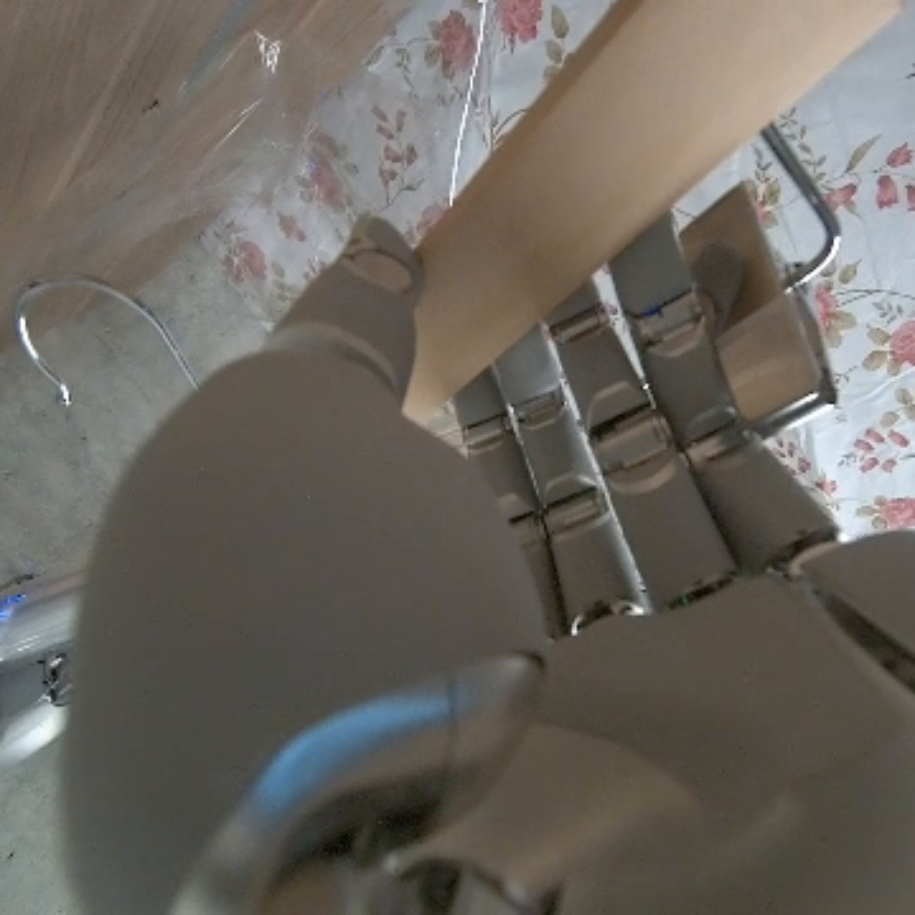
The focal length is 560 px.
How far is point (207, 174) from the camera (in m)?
0.669
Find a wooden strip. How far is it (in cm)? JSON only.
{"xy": [690, 67], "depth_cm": 9.2}
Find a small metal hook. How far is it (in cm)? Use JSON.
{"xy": [52, 283], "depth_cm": 65.5}
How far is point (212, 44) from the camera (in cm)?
41.6
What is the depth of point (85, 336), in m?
0.933
